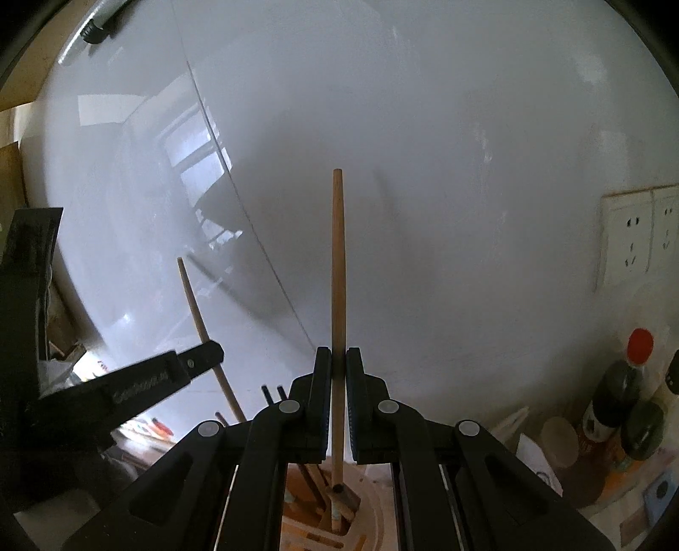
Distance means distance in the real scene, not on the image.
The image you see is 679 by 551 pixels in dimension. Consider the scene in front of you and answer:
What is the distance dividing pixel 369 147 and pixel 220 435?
0.142 meters

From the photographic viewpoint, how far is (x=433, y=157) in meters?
0.118

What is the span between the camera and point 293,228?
0.490ft

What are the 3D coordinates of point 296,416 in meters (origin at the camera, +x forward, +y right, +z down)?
(0.075, -0.014, 0.041)

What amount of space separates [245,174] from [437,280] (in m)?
0.131

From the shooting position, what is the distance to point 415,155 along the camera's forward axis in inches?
4.70

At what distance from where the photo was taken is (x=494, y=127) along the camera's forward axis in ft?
0.339

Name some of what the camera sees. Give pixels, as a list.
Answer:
- round pale holder (374, 509)

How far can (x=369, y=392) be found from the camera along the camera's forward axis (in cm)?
8.9

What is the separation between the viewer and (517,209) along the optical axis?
0.119 metres

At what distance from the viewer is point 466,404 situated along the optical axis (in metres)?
0.186

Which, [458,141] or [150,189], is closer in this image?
[458,141]

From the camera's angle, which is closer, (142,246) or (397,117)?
(397,117)

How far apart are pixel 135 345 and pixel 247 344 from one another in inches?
7.21

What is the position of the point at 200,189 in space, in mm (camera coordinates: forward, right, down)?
(150, -94, -67)

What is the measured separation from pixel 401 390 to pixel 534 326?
112 mm

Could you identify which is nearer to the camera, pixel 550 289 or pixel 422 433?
pixel 422 433

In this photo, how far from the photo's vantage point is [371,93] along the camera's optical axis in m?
0.109
